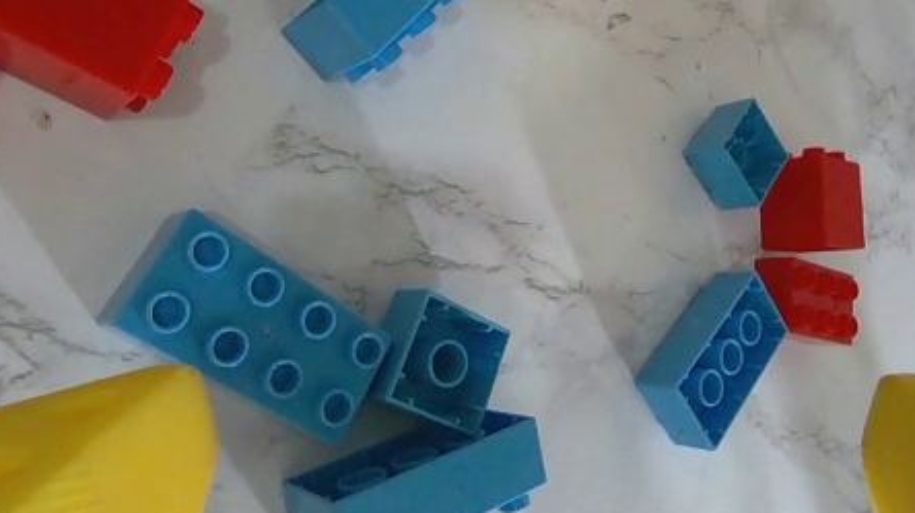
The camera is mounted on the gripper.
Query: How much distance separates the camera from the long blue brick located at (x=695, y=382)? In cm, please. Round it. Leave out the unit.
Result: 29
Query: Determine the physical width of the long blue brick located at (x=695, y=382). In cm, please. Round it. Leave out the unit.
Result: 4
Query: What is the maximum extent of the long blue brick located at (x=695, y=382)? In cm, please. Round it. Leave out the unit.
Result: 7
